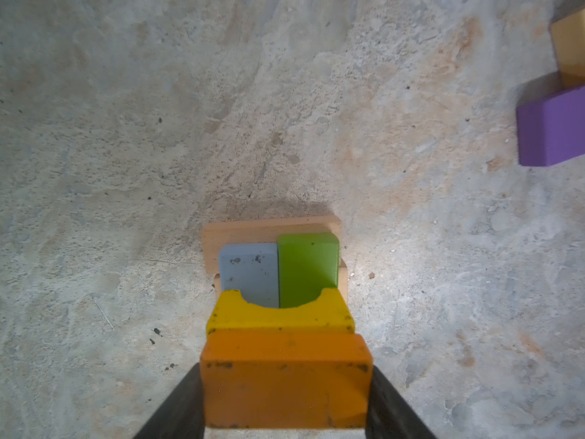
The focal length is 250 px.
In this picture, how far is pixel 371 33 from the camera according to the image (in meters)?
0.126

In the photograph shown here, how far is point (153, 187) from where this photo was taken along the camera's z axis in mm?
135

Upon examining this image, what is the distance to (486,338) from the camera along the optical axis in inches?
6.62

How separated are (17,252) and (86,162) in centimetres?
7.1

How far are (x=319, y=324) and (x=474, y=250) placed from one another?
4.69 inches

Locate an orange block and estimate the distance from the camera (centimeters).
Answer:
[285, 380], 7.9 centimeters

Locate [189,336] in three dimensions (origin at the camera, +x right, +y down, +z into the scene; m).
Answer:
(-0.068, 0.073, 0.156)

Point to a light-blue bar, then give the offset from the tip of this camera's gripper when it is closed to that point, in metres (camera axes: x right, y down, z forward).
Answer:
[247,273], offset (-0.017, -0.031, 0.027)

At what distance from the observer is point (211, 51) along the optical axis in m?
0.124

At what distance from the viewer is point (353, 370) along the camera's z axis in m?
0.079

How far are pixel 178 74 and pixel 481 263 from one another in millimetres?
200

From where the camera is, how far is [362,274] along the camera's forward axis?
0.153 m

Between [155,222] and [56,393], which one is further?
[56,393]

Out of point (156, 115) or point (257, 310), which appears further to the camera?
point (156, 115)

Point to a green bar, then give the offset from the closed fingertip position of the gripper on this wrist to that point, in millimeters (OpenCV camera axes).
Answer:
(308, 266), offset (12, -35, 27)

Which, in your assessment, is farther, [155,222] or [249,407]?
[155,222]

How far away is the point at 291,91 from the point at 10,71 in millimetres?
140

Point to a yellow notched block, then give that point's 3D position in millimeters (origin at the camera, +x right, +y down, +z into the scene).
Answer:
(281, 315), at (-5, 37, 98)

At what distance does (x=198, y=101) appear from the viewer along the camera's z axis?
12.8 centimetres

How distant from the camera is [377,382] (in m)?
0.079

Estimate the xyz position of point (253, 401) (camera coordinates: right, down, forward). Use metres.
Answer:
(-0.013, 0.058, 0.080)

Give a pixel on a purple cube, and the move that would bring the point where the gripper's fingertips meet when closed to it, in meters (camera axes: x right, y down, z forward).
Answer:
(562, 122), offset (0.134, -0.099, 0.035)
